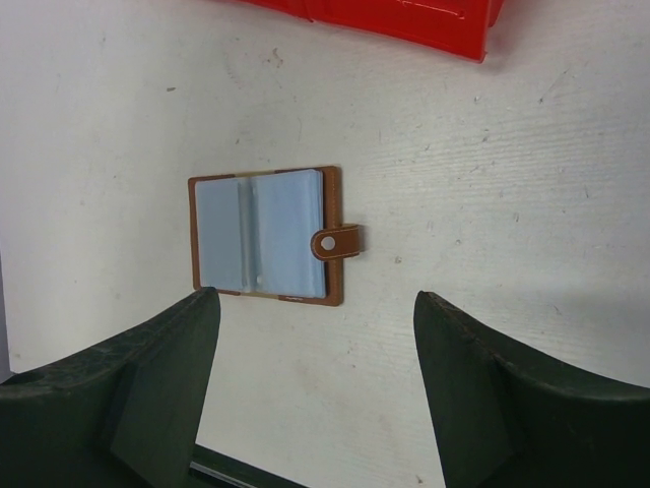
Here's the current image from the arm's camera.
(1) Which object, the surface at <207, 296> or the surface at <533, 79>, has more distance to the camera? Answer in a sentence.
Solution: The surface at <533, 79> is further away.
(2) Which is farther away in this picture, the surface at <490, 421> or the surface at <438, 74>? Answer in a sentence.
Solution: The surface at <438, 74> is more distant.
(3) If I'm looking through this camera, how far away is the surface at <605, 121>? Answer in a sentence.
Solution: The depth is 236 mm.
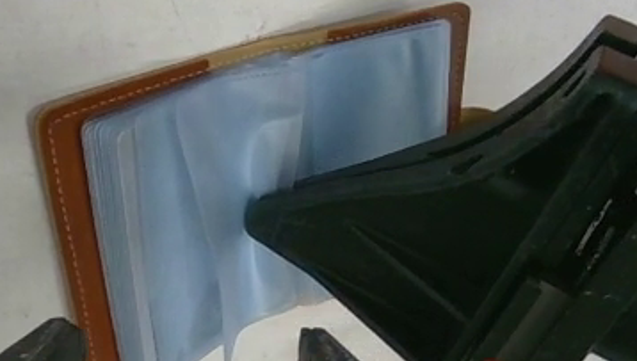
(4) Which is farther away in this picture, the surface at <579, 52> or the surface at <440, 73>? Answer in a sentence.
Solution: The surface at <440, 73> is more distant.
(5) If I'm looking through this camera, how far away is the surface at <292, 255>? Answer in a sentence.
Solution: The depth is 250 mm.
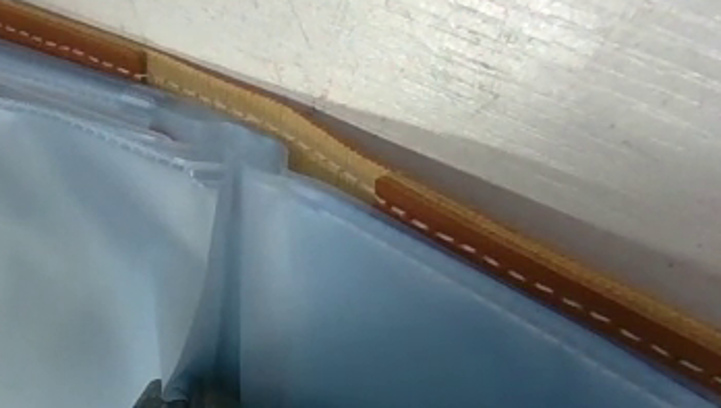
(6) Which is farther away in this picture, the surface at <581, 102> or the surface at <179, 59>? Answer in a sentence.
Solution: The surface at <179, 59> is more distant.
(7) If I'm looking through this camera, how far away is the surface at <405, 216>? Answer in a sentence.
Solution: The depth is 111 mm.
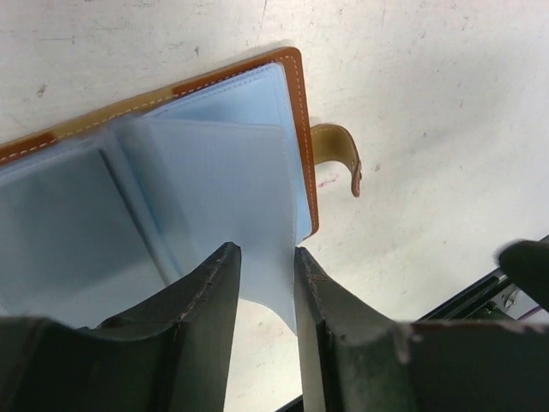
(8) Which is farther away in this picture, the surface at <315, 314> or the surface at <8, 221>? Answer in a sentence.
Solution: The surface at <8, 221> is more distant.
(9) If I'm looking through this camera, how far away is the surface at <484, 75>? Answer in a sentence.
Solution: The depth is 255 mm.
